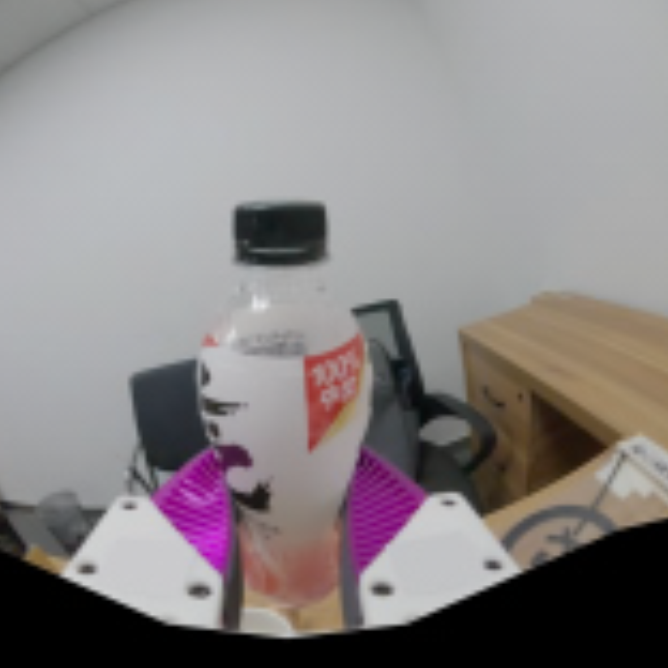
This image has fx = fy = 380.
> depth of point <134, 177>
1.26m
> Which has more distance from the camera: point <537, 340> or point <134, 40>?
point <134, 40>
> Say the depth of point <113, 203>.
1.28m
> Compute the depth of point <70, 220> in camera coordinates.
1.26m
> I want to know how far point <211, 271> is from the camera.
1.38m
